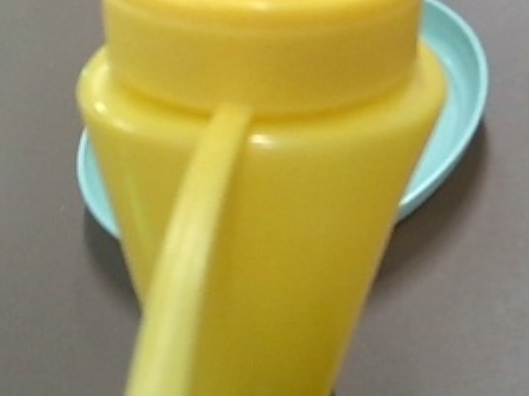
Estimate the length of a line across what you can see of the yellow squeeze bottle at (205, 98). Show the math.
Physical size: about 3.5 cm
Edge pixels: (91, 59), (410, 169)
Apparent size = sqrt((410 - 91)^2 + (169 - 59)^2) = 337 px
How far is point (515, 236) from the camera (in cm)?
31.4
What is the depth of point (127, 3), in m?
0.075
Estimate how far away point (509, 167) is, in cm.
34.2
